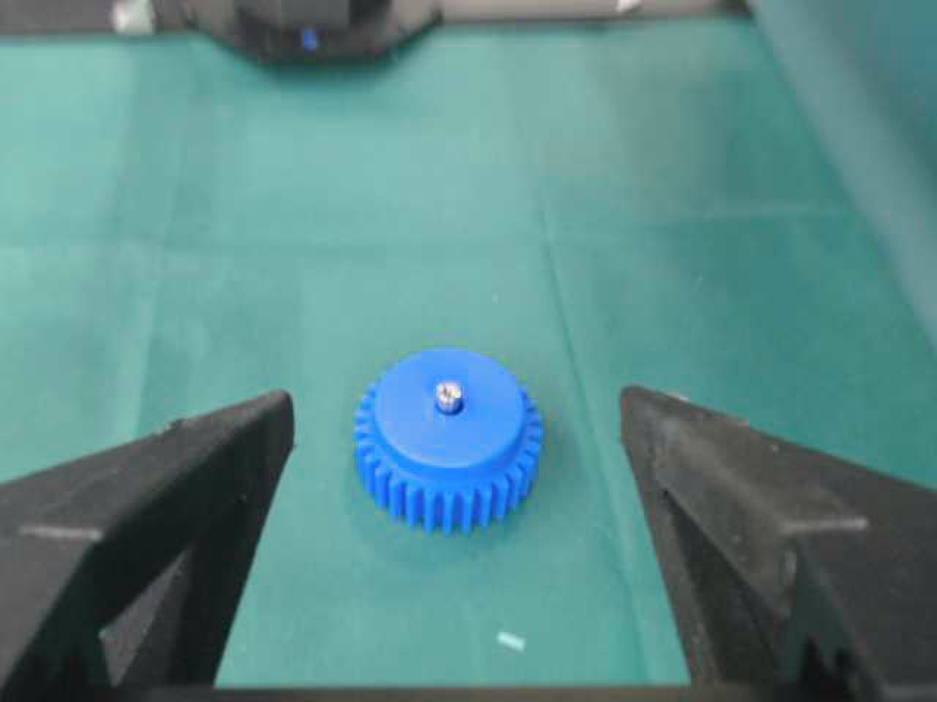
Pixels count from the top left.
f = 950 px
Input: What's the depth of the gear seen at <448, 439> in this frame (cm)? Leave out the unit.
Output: 43.3
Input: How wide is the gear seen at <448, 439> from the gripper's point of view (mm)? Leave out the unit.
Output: 88
